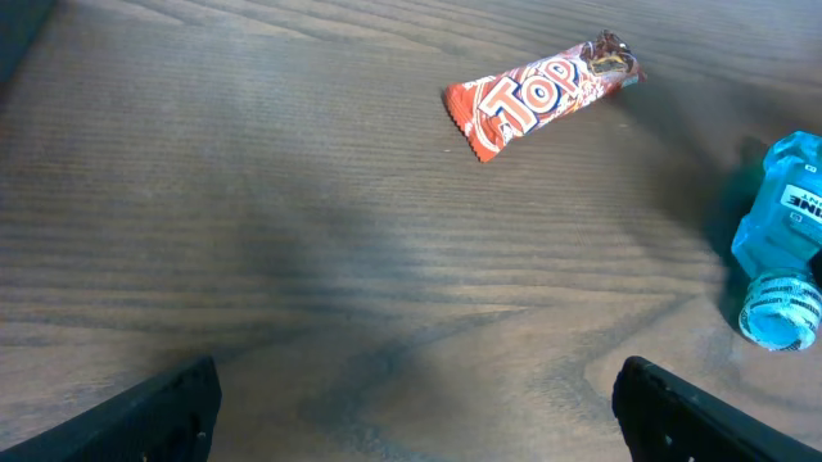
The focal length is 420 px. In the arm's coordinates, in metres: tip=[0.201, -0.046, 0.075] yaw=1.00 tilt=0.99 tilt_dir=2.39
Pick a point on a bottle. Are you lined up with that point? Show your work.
Bottle: pixel (777, 239)
Going straight down, the gripper lands at: (354, 415)
Gap right in the image ~ 0.230 m
Gap up in the image ~ 0.095 m
Image right, in the arm's axes = (cos(yaw), sin(yaw)) = (cos(1.00), sin(1.00)) = (0.540, 0.841)
Image up, in the arm's axes = (-sin(yaw), cos(yaw)) = (-0.841, 0.540)
Move = gap right * image right + gap up * image up = 0.230 * (0.540, 0.841) + 0.095 * (-0.841, 0.540) = (0.044, 0.245) m
New position = tip + move = (0.201, -0.046) + (0.044, 0.245) = (0.245, 0.199) m
Distance to move = sqrt(0.044**2 + 0.245**2) = 0.249 m
Lined up (within 0.02 m)? 0.249 >= 0.02, so no
